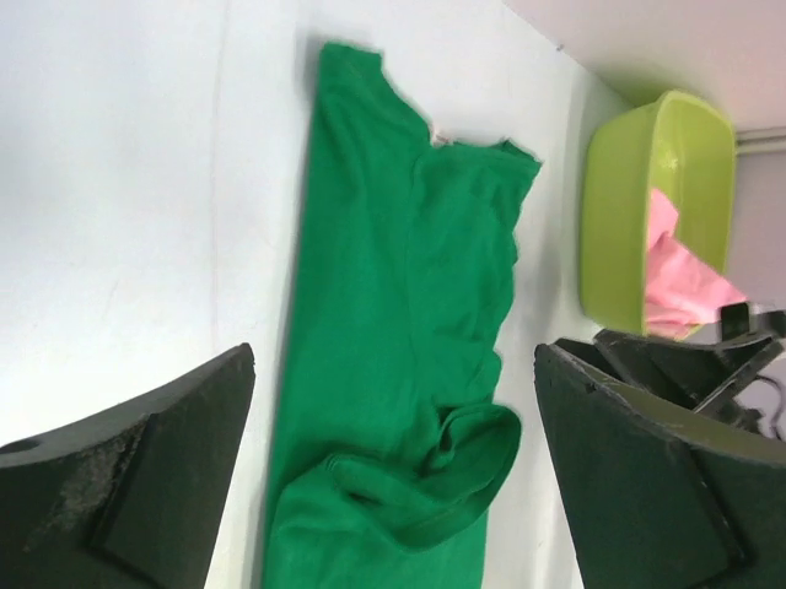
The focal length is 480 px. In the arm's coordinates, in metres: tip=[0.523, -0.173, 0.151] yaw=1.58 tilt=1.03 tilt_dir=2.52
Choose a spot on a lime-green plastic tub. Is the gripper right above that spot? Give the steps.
Lime-green plastic tub: at (628, 196)
Going straight down, the gripper lands at: (208, 312)
Offset right in the image ≈ 0.398 m
Offset up in the image ≈ 0.077 m
Image right, in the arm's axes = (cos(yaw), sin(yaw)) = (cos(1.58), sin(1.58)) = (-0.009, 1.000)
Image up, in the arm's axes = (-sin(yaw), cos(yaw)) = (-1.000, -0.009)
Move = offset right · image right + offset up · image up = 0.398 · (-0.009, 1.000) + 0.077 · (-1.000, -0.009) = (-0.081, 0.397) m
New position = tip + move = (0.523, -0.173) + (-0.081, 0.397) = (0.442, 0.224) m
Length of the move = √((-0.081)² + 0.397²) = 0.405 m
Lined up (within 0.02 m)? 0.405 ≥ 0.02, so no
